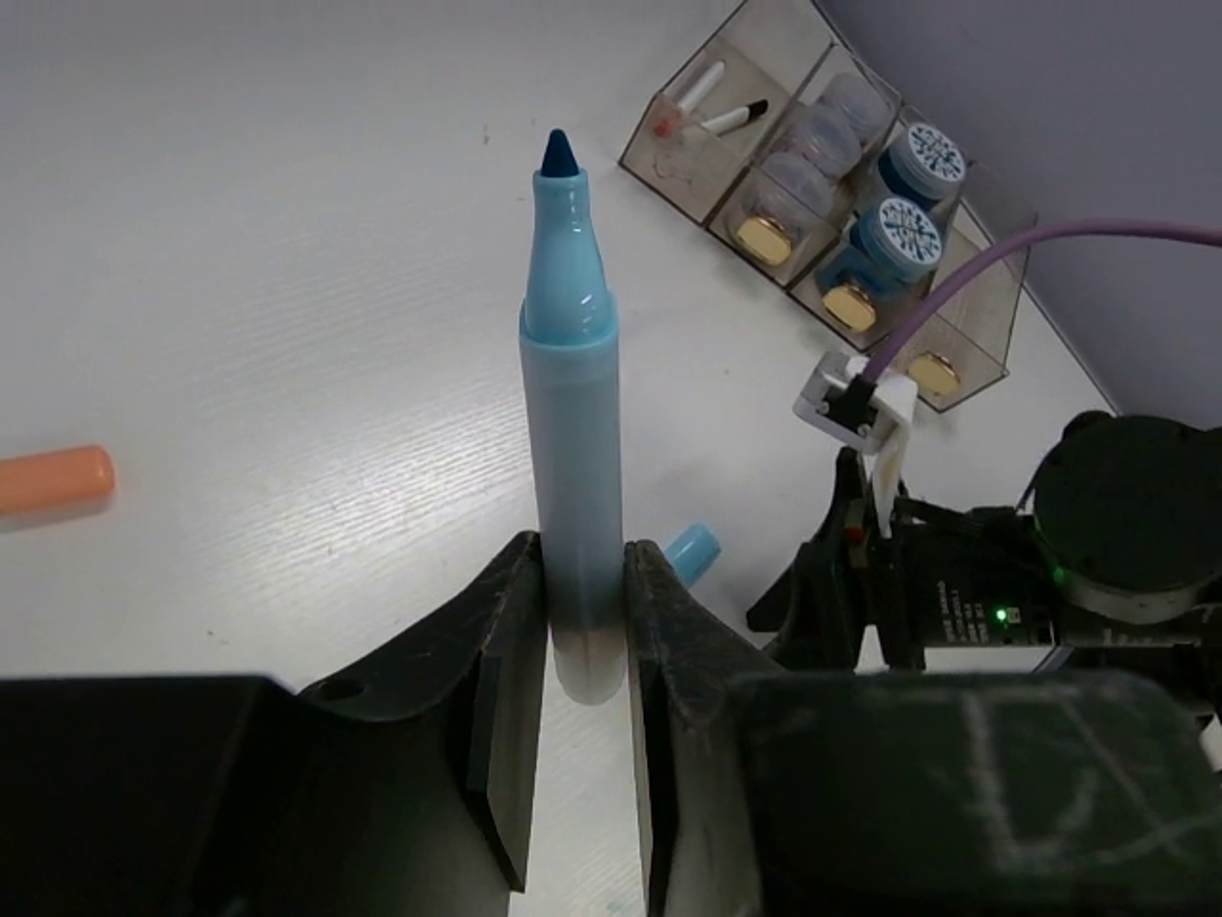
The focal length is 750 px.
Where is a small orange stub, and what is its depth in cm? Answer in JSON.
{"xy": [69, 476], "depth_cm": 30.8}
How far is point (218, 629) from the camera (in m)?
0.323
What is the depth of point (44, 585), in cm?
30.3
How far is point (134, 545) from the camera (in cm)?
32.3
